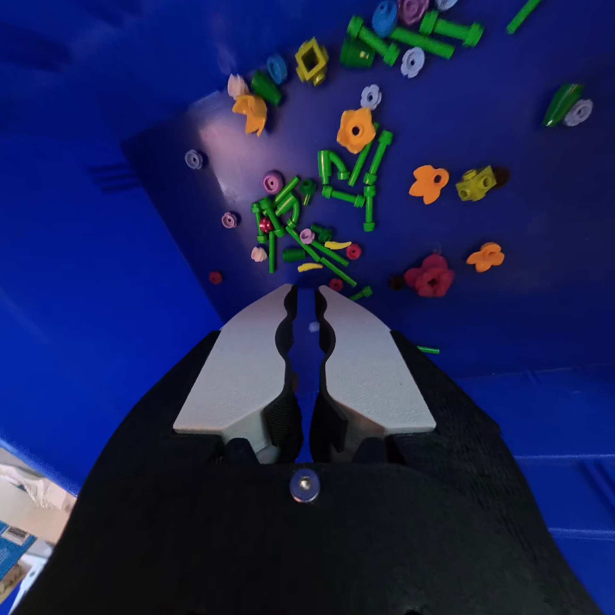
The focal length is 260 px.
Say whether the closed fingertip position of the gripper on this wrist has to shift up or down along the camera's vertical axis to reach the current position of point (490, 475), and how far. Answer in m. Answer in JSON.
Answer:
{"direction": "down", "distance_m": 0.045}

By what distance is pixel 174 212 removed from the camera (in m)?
0.135

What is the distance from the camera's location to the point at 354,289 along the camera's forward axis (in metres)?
0.142

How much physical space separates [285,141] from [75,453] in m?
0.144

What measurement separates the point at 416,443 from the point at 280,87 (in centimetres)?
13.0

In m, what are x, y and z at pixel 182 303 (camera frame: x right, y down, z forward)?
(-0.071, -0.002, 0.145)

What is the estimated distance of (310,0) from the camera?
0.077m

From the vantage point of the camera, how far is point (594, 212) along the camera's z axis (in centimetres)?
10.6

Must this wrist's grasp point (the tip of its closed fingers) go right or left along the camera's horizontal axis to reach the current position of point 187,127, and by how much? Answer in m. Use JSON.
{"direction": "left", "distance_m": 0.052}

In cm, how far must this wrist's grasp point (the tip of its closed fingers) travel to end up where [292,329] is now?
3.4

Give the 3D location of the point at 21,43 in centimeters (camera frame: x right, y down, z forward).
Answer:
(-6.7, -6.2, 6.0)

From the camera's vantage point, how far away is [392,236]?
124mm

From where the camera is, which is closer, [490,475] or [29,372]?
[490,475]

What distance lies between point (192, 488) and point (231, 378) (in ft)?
0.100

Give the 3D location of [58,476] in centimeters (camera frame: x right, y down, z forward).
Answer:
(-8.6, 5.8, 8.9)

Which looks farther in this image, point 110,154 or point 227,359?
point 110,154

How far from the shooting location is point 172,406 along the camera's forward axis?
0.068m

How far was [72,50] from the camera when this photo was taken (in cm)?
6.7

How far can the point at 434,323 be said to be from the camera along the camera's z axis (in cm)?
14.6

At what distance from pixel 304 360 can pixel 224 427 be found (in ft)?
0.380

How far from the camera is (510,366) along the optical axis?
0.152 meters

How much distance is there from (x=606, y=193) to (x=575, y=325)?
0.065 meters

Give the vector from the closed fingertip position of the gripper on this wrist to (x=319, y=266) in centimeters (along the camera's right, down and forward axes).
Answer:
(0.7, -1.2, -0.8)

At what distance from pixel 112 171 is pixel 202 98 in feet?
0.175

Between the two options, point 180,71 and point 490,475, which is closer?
point 490,475

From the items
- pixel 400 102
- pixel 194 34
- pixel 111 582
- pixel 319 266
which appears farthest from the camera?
pixel 319 266

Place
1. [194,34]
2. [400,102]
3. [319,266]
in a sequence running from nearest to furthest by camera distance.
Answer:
[194,34] < [400,102] < [319,266]
